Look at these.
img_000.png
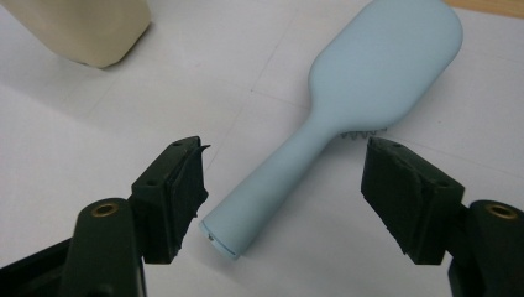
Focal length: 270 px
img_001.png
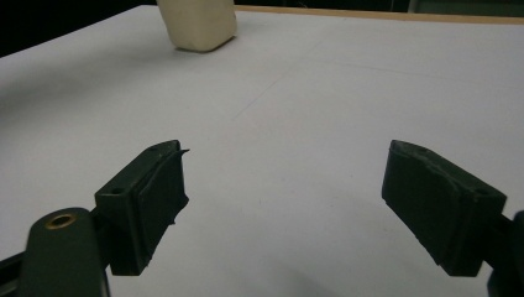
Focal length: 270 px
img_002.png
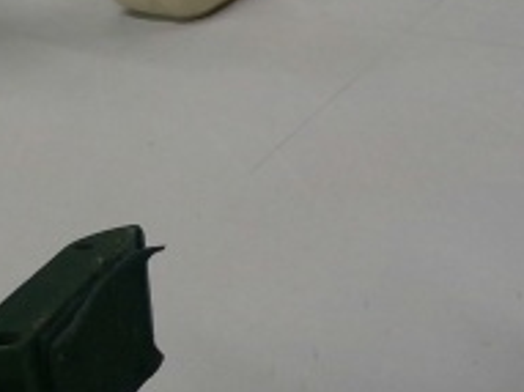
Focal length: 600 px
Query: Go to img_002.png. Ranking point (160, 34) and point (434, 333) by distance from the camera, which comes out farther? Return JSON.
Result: {"result": "point (160, 34)"}
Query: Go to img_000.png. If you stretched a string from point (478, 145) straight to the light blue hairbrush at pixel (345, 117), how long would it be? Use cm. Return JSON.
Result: {"result_cm": 10.2}
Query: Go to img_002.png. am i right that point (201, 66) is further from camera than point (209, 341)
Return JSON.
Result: {"result": true}
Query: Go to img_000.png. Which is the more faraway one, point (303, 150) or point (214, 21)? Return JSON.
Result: {"result": "point (214, 21)"}
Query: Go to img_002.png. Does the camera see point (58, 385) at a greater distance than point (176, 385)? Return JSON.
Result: {"result": false}
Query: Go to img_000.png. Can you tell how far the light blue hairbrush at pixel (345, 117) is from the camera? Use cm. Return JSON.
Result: {"result_cm": 16.5}
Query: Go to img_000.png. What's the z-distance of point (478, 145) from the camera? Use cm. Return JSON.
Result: {"result_cm": 18.4}
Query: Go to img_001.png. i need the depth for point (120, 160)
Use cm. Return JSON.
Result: {"result_cm": 21.9}
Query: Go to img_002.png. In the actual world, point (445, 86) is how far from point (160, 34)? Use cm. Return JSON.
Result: {"result_cm": 18.3}
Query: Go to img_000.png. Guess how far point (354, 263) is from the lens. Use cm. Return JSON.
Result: {"result_cm": 15.9}
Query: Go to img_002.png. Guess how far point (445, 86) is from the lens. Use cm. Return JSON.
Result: {"result_cm": 26.6}
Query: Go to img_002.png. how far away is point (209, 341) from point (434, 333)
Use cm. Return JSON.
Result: {"result_cm": 6.6}
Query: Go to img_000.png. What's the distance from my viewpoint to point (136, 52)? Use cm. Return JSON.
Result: {"result_cm": 25.0}
